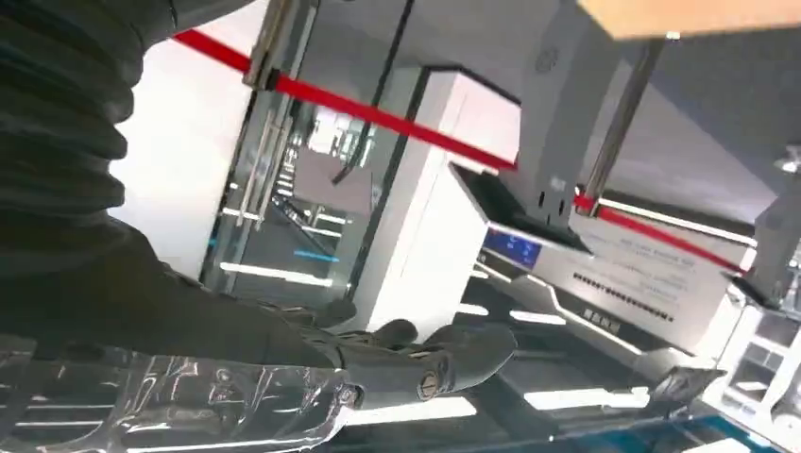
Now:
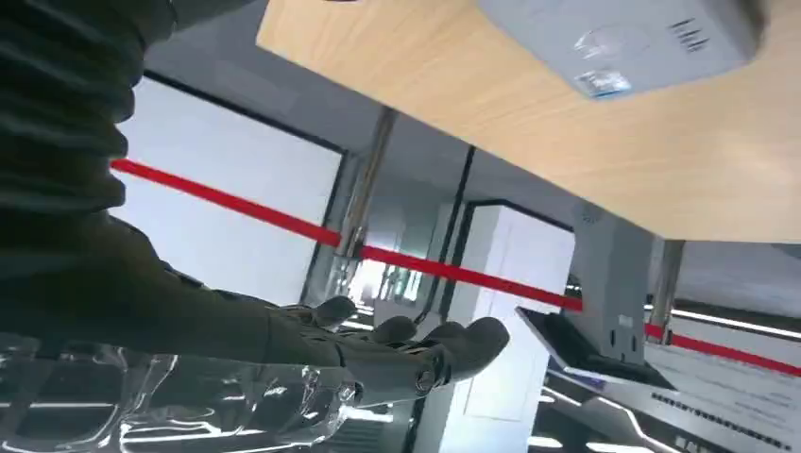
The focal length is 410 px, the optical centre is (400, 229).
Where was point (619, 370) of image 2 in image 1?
[541, 231]
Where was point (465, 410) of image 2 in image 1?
[402, 272]
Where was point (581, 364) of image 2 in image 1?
[504, 221]
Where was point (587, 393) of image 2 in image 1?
[517, 271]
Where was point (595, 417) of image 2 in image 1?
[521, 291]
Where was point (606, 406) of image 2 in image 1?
[533, 283]
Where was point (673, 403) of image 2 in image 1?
[590, 282]
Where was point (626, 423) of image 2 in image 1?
[547, 297]
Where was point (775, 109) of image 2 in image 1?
out of view
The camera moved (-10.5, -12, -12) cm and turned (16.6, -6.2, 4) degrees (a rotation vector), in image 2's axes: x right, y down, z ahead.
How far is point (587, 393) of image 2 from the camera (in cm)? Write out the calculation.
Match in image 1: (517, 271)
Lens distortion: small
Corrected for the turn = (517, 271) rotated by (-16.6, 6.2, -4) degrees = (585, 392)
Shift in x = 585 - 587 = -2 px, too small to triangulate
Depth ≈ 718.7 cm
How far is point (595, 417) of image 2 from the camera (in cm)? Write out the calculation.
Match in image 1: (521, 291)
Lens distortion: small
Corrected for the turn = (521, 291) rotated by (-16.6, 6.2, -4) degrees = (594, 416)
Shift in x = 594 - 595 = -1 px, too small to triangulate
Depth ≈ 701.0 cm
